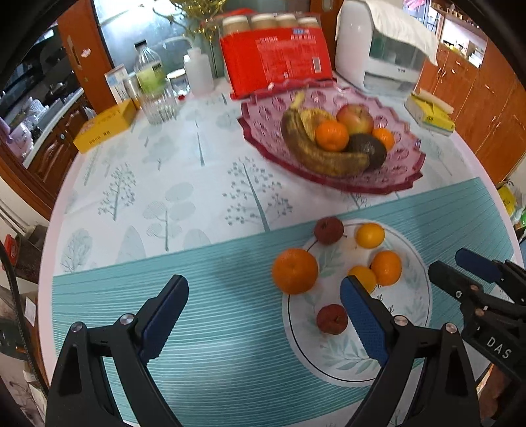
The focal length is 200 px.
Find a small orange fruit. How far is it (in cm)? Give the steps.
Pixel: (295, 269)
Opposite edges: (271, 271), (318, 271)
Span in the image = 318 - 271 = 47 px
Real span: about 4.5 cm
Depth = focal length * real span / span in the image = 200 * 4.5 / 47 = 19.1 cm
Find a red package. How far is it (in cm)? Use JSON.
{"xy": [260, 58], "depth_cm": 32.0}
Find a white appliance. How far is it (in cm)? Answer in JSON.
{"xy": [373, 65], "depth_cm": 32.6}
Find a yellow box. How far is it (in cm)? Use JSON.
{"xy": [114, 120], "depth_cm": 34.6}
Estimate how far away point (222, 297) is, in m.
0.205
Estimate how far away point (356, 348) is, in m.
0.170
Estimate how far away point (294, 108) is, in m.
0.242
